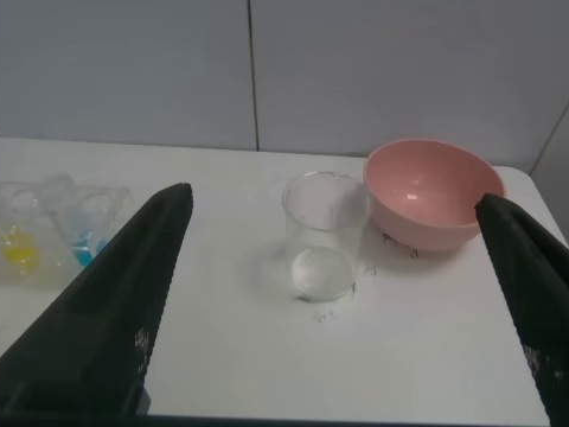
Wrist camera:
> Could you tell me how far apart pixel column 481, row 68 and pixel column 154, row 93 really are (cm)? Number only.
41.3
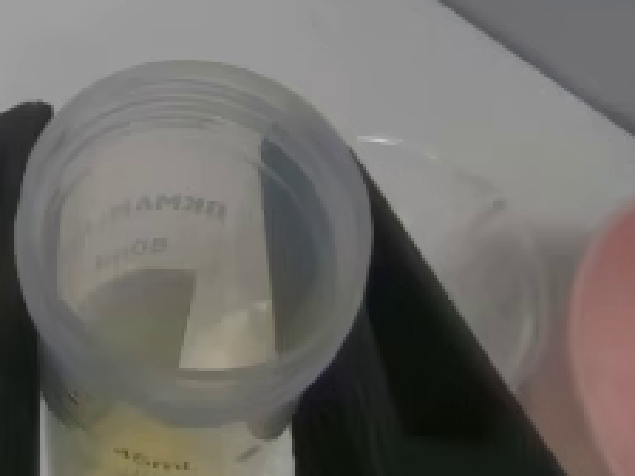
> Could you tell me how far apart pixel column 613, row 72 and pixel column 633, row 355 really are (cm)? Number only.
13.1
